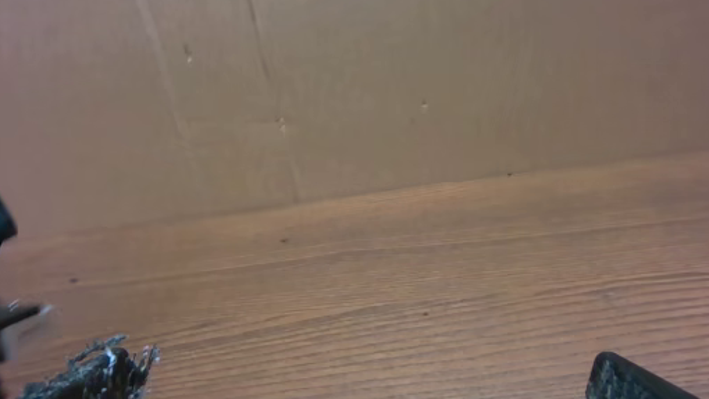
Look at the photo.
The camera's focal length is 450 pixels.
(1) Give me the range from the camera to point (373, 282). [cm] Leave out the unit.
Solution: 43.8
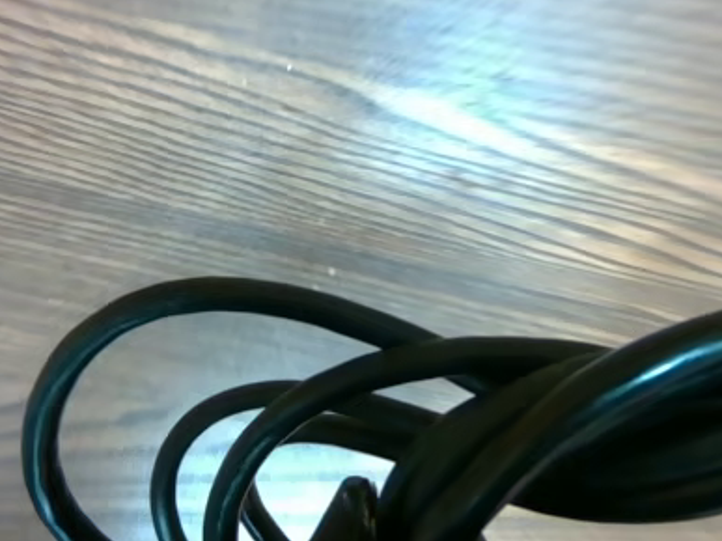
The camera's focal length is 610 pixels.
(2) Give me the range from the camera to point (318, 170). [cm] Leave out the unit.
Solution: 26.6
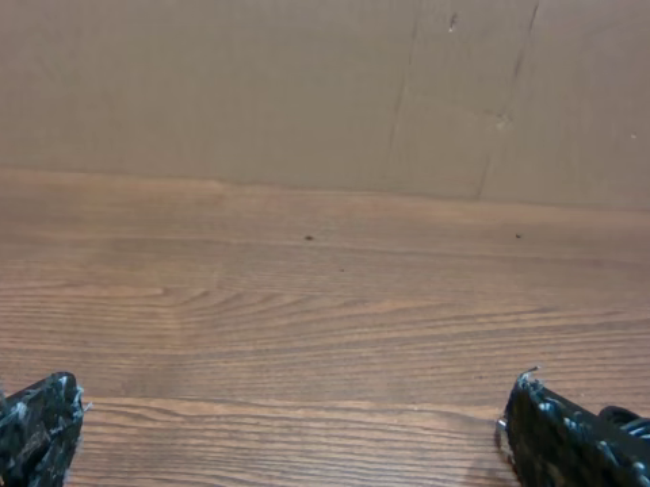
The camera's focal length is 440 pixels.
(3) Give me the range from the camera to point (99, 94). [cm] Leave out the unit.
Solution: 53.8
